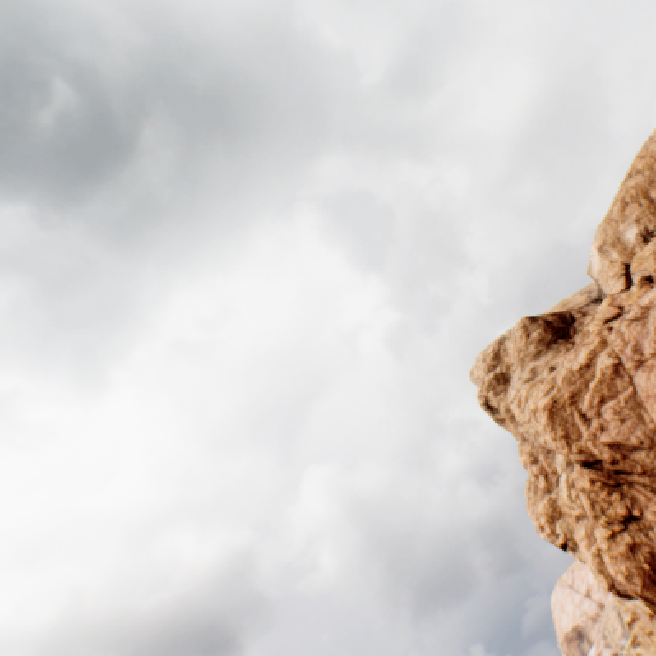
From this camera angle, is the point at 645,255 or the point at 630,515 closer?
the point at 630,515

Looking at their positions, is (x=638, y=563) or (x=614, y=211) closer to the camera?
(x=638, y=563)

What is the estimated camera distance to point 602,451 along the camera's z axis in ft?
83.3

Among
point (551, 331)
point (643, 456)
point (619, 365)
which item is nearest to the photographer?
point (643, 456)

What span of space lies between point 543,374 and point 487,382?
665 cm

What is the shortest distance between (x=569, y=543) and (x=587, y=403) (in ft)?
31.0

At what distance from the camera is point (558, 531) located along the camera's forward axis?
102 feet

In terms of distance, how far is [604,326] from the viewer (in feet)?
98.0

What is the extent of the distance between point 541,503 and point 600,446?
8107 millimetres

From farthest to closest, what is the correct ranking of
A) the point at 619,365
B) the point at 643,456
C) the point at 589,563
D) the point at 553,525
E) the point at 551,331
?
the point at 551,331 → the point at 553,525 → the point at 589,563 → the point at 619,365 → the point at 643,456

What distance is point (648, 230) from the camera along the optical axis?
32669mm

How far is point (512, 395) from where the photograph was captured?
38812mm

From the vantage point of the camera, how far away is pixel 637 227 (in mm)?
33190

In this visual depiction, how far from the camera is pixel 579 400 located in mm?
26471

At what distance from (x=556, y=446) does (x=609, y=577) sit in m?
6.81

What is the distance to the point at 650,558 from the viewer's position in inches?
989

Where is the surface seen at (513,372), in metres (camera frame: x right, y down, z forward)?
(14.87, 3.09, 39.95)

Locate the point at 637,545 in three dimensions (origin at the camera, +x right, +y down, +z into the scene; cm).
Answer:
(1496, 991, 2542)

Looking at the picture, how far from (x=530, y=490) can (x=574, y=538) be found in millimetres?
3951

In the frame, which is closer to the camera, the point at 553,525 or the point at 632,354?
the point at 632,354

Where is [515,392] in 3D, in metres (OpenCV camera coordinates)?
(14.41, 4.39, 38.57)

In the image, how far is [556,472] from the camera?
101 ft

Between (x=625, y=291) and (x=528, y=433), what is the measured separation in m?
10.9
